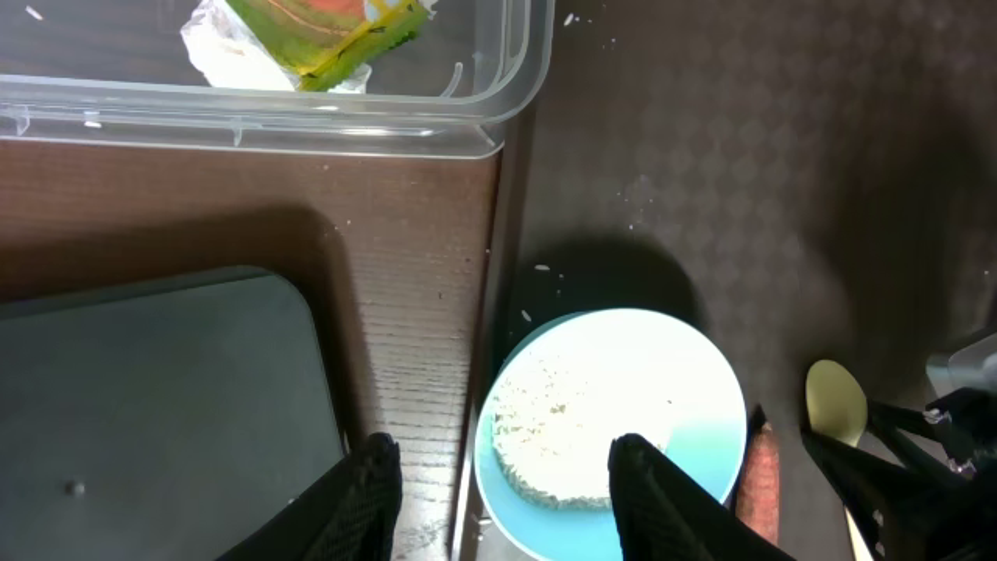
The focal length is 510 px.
Seen from the gripper's frame, the fingertips reach the shiny wrapper at (320, 28) by moving six centimetres left, seven centimetres up and thirteen centimetres forward.
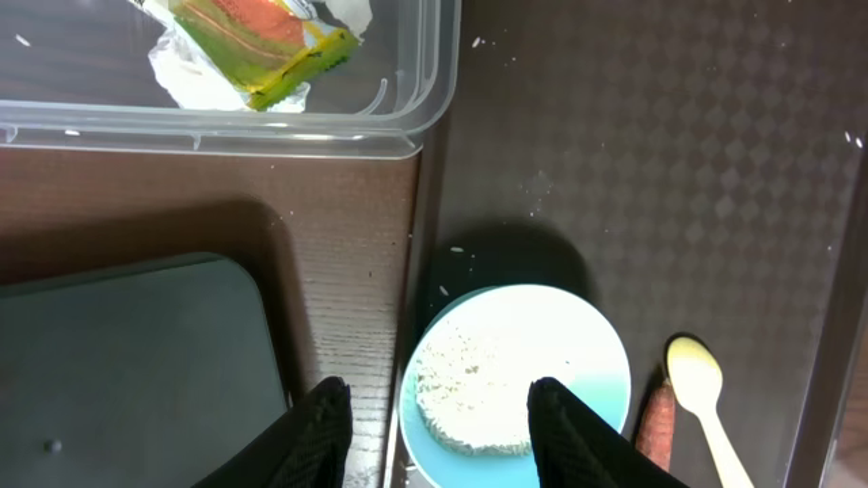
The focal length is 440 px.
Seen from the gripper's frame, the fingertips reach the wrapper at (250, 38) by moving eight centimetres left, seven centimetres up and thirteen centimetres forward.
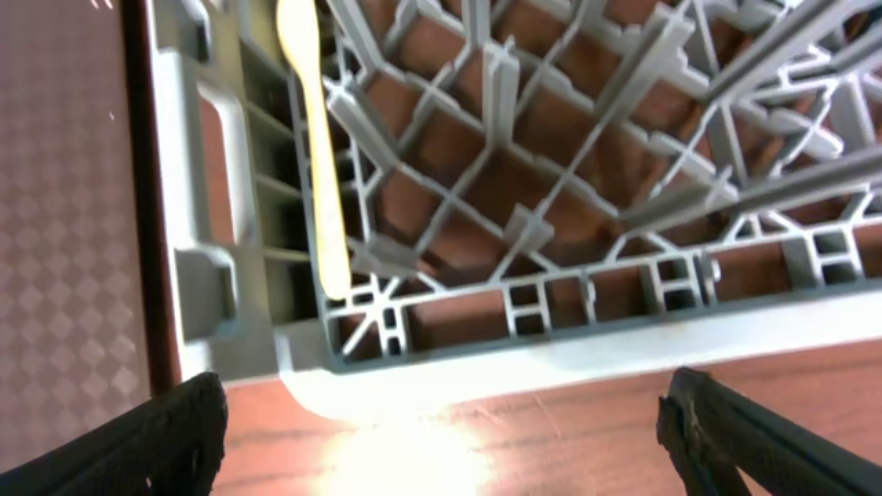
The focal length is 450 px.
Seen from the gripper's frame, the fingertips reach the spoon at (314, 138) by moving six centimetres left, three centimetres up and fourteen centimetres forward.
